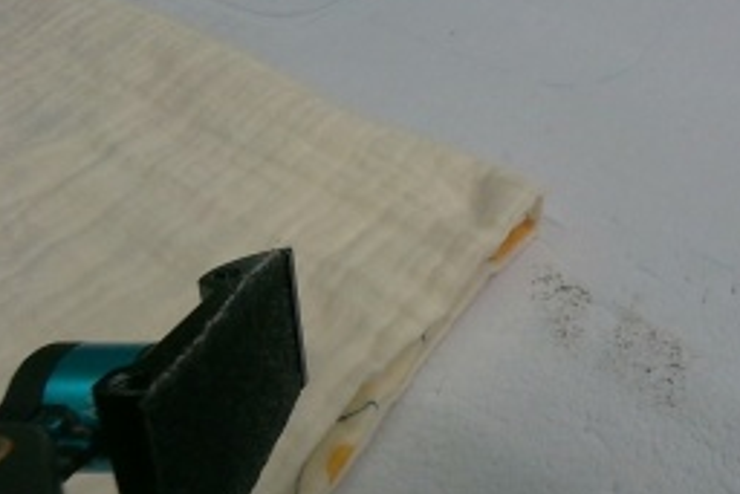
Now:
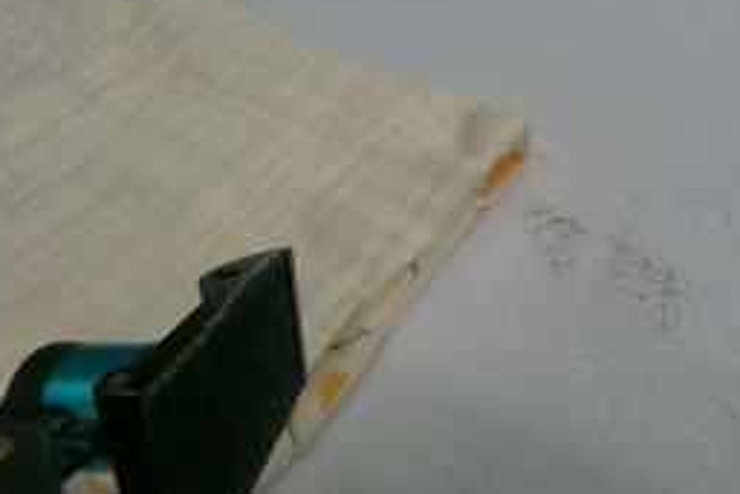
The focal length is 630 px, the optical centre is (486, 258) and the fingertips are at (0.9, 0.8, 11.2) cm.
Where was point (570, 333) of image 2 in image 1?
[576, 406]
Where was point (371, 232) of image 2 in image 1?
[382, 301]
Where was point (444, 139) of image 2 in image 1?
[457, 206]
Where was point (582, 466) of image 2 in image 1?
out of view
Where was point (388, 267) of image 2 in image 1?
[398, 339]
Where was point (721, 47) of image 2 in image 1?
[730, 109]
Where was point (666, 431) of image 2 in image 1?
out of view
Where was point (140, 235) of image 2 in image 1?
[152, 296]
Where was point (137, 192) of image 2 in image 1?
[151, 250]
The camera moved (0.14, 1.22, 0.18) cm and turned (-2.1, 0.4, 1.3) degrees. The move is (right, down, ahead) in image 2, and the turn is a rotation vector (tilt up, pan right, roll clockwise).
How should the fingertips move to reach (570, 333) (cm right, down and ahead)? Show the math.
Match in image 1: (576, 406)
Lens distortion: small
Corrected for the turn = (576, 406) rotated by (2.1, -0.4, -1.3) degrees = (574, 380)
Parallax in y = 380 − 333 = 47 px
Pixels from centre = 380 − 258 = 122 px
Depth = (focal length × move down − pixels from centre × move ahead) ÷ parallax = (630 × 1.22 − 122 × 0.18) ÷ 47 = (768.6 − 21.96) ÷ 47 = 746.64 ÷ 47 = 15.9 cm
Right of the camera = (x − centre x) × depth ÷ focal length = (570 − 486) × 15.9 ÷ 630 = 2.1 cm
Down from the camera = (y − centre y) × depth ÷ focal length = (333 − 258) × 15.9 ÷ 630 = 1.9 cm
From the fingertips = (right, down, depth) − fingertips = (2.1, 1.9, 15.9) − (0.9, 0.8, 11.2) = (1.2, 1.1, 4.7) cm
Between the fingers? no
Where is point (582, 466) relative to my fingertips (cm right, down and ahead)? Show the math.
Match in image 1: out of view, so can't triangulate
Depth ≈ 13.6 cm
Right of the camera = (x − centre x) × depth ÷ focal length = (582 − 486) × 13.6 ÷ 630 = 2.1 cm
Down from the camera = (y − centre y) × depth ÷ focal length = (466 − 258) × 13.6 ÷ 630 = 4.5 cm
From the fingertips = (right, down, depth) − fingertips = (2.1, 4.5, 13.6) − (0.9, 0.8, 11.2) = (1.2, 3.7, 2.4) cm
Between the fingers? no
